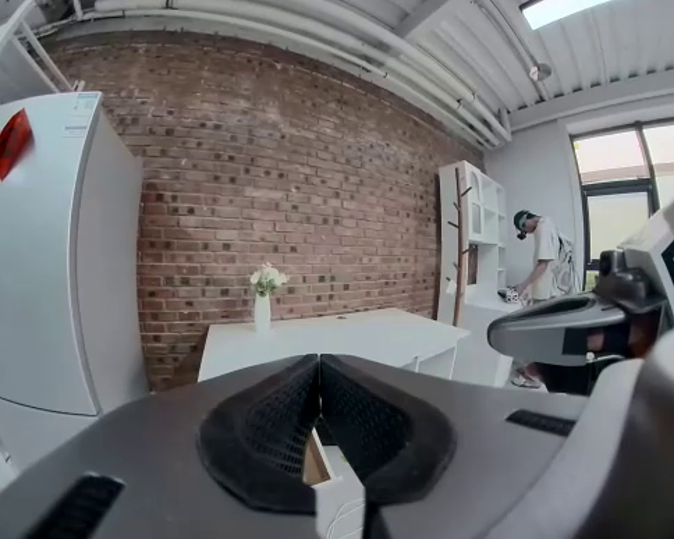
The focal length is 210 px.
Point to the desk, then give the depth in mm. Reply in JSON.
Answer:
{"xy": [329, 339], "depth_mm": 923}

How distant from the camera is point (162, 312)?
82.2 centimetres

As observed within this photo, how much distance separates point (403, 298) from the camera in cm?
161.2

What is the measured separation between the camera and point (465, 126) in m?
1.798

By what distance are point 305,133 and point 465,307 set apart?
1679 millimetres

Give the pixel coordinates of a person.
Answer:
[538, 262]

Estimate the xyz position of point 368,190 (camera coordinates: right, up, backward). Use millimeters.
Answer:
(219, 540, -1368)

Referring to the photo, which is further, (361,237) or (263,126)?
(361,237)

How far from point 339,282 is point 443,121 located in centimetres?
207.6

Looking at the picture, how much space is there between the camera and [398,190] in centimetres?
151.7

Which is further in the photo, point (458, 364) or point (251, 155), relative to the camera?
point (458, 364)

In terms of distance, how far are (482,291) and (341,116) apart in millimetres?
1975

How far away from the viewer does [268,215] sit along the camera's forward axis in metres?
1.050

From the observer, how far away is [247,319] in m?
1.043

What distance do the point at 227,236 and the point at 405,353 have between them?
97.6cm

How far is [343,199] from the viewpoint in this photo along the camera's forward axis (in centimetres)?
127.3

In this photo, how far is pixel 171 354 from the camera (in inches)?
33.61

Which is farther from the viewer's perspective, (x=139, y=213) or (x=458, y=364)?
(x=458, y=364)

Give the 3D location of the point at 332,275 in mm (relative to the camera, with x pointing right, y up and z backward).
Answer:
(-30, -35, -1275)
